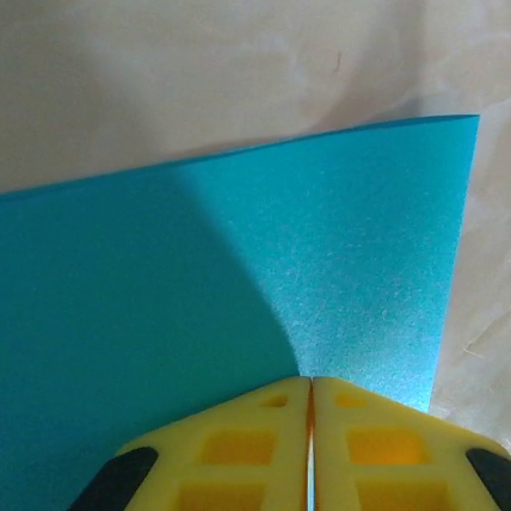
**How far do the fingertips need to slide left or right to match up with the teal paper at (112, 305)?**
Left by 2.7 cm.

